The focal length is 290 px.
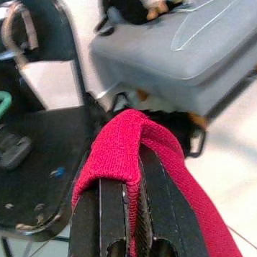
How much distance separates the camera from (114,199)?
0.241 feet

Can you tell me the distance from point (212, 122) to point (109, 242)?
3.791ft

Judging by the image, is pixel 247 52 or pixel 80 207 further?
pixel 247 52

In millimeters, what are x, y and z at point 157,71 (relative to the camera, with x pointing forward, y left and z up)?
(964, -93, 186)

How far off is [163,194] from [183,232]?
0.43 inches

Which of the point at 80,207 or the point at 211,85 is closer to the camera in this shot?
the point at 80,207

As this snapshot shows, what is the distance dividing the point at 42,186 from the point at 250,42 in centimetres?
83.0

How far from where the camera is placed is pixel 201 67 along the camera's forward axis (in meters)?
0.886

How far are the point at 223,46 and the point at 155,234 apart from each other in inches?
36.40

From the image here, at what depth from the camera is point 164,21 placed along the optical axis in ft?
3.531

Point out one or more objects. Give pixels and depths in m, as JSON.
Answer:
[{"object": "red cloth", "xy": [125, 145], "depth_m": 0.088}]

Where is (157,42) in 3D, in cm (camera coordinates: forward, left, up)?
(99.1, -9.6, 29.0)

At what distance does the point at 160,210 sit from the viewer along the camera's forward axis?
0.074m

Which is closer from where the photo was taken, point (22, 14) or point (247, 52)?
point (22, 14)

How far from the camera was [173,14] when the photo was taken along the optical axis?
1.086 metres

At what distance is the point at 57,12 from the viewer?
65.3 cm

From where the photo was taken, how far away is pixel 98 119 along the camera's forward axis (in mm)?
773

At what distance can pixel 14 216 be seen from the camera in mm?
641
